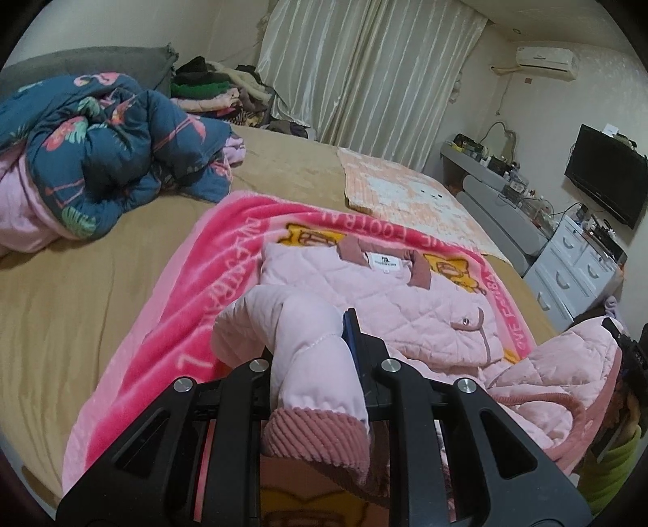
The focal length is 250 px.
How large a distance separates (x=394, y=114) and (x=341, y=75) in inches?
28.55

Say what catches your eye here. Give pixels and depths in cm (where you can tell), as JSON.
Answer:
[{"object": "crumpled navy flamingo-print quilt", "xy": [101, 154]}, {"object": "bright pink cartoon blanket", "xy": [211, 260], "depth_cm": 47.8}, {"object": "TV", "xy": [608, 174]}, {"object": "light pink quilted jacket", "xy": [409, 300], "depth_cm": 41.8}, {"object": "peach patterned towel", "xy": [405, 195], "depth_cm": 114.4}]

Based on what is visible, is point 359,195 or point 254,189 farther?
point 359,195

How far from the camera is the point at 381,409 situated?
0.064 metres

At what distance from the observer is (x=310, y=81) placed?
2.138 meters

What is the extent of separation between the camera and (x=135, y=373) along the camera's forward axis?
0.809 feet

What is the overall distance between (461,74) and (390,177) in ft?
7.094

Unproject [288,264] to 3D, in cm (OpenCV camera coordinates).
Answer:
(-5.9, 1.0, 42.9)

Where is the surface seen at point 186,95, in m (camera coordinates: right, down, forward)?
(-1.056, -1.259, 1.413)

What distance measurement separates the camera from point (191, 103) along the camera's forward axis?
143.6cm

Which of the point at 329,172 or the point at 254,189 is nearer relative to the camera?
the point at 254,189

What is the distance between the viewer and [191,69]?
4.505 feet

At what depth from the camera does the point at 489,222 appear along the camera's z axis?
1737 mm

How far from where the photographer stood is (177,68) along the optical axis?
1381 millimetres

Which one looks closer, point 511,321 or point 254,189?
point 511,321

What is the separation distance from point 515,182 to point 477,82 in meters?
1.400

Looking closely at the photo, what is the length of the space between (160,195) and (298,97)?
7.361ft

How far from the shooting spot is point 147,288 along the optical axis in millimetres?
392
